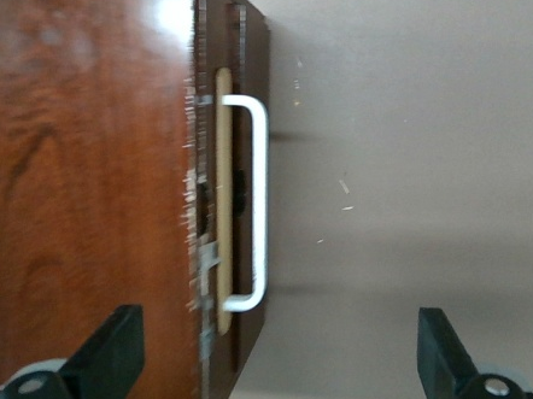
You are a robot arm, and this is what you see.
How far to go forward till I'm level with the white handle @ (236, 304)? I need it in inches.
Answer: Approx. 7.3 inches.
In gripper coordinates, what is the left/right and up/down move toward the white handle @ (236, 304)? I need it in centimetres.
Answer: 4.7 centimetres to the left, then 7.9 centimetres down.
